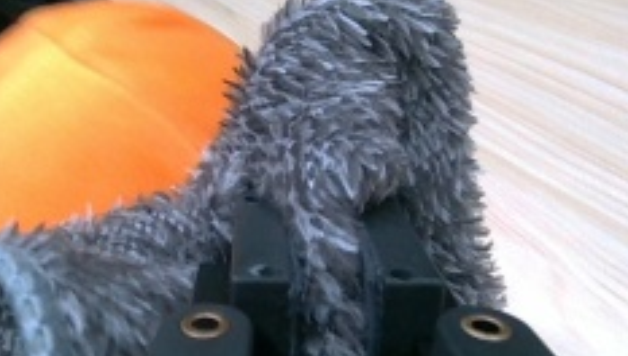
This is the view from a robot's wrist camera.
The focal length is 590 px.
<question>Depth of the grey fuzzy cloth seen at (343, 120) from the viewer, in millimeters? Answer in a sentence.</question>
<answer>Relative to the camera, the grey fuzzy cloth seen at (343, 120) sits at a depth of 98mm.</answer>
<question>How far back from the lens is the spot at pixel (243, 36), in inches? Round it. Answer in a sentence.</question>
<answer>The distance between the lens and the spot at pixel (243, 36) is 16in.</answer>
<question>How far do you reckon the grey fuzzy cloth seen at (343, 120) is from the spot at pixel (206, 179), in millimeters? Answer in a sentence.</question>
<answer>In the real scene, the grey fuzzy cloth seen at (343, 120) and the spot at pixel (206, 179) are separated by 30mm, point to point.</answer>
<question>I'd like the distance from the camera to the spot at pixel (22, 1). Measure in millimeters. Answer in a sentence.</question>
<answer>The distance from the camera to the spot at pixel (22, 1) is 212mm.</answer>
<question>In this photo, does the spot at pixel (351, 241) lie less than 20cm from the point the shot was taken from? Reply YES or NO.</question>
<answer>YES</answer>
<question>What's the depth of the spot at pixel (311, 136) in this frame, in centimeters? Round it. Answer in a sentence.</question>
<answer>The spot at pixel (311, 136) has a depth from the camera of 10cm.</answer>
